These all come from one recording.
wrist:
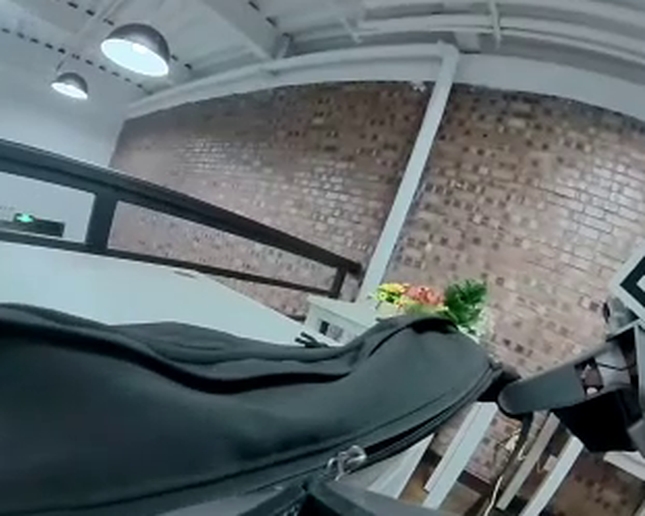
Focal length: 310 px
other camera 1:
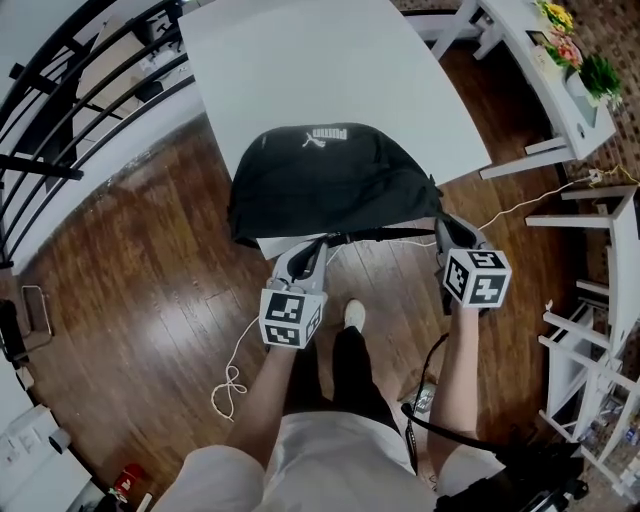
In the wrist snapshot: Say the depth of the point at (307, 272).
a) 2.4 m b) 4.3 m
a)
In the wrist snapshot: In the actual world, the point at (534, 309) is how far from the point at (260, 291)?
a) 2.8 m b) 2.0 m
b)
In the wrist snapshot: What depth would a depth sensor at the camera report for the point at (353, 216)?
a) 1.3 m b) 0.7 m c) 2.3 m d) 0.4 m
c)
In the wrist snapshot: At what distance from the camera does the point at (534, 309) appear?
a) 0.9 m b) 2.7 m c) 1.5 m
c)
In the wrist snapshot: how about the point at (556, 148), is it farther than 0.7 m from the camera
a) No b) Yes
b)
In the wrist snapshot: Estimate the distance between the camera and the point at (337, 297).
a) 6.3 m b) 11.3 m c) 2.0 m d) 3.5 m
c)
